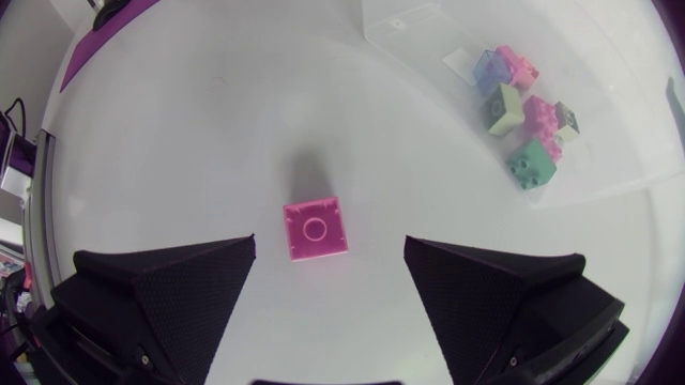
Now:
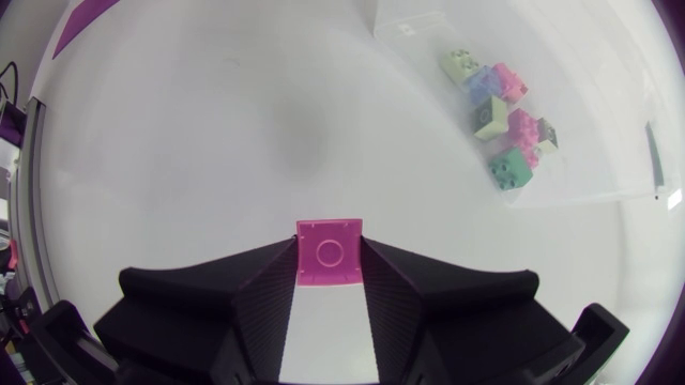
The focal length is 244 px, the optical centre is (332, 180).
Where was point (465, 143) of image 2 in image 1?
[477, 143]
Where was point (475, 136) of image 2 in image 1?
[489, 132]
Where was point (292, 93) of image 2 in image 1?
[280, 110]
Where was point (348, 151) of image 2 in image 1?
[344, 166]
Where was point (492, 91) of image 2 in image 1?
[500, 78]
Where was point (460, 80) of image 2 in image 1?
[465, 72]
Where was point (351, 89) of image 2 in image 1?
[343, 98]
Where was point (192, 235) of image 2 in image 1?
hidden
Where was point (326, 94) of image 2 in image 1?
[317, 107]
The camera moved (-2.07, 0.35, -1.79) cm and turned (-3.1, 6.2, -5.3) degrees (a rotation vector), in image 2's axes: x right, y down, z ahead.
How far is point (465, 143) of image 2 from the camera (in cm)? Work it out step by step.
Same point in image 1: (477, 143)
Lens distortion: too large to triangulate
Estimated depth ≈ 19.9 cm
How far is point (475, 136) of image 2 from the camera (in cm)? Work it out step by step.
Same point in image 1: (489, 132)
Lens distortion: too large to triangulate
Estimated depth ≈ 20.3 cm
